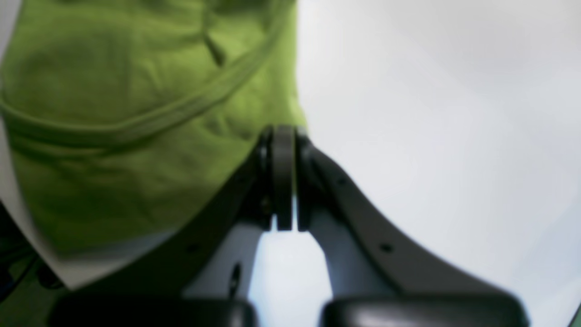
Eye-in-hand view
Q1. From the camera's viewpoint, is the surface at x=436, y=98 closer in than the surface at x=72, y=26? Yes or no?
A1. No

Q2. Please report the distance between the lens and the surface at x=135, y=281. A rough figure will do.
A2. Around 5 centimeters

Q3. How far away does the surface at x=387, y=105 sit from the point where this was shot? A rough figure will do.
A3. Around 19 centimeters

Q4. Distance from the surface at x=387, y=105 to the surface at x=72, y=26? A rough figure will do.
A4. Around 21 centimeters

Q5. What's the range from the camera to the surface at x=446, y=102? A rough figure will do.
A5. Around 21 centimeters

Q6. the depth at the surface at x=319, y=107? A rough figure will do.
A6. Around 18 centimeters

